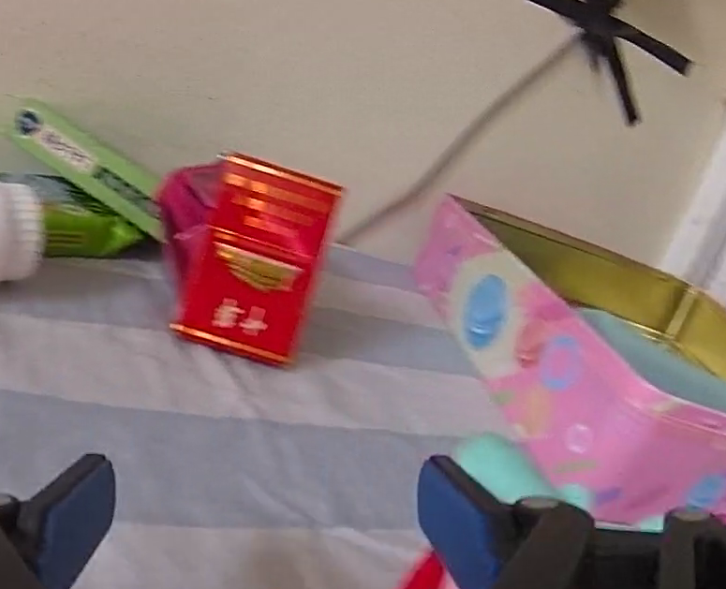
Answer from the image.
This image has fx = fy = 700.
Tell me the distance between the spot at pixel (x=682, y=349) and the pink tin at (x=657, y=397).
397 mm
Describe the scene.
A red box with gold trim stands on a grey and white striped cloth, with green packaging and a white object to its left. On the right is an open, tilted pink container with colorful decorations. Dark gripper fingers with blue pads show at the bottom, and a plain pale wall is behind.
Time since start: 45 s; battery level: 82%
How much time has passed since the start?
45 s have passed since the start.
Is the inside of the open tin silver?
No, it's gold.
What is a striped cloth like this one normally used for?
It is normally used to cover and protect a surface.
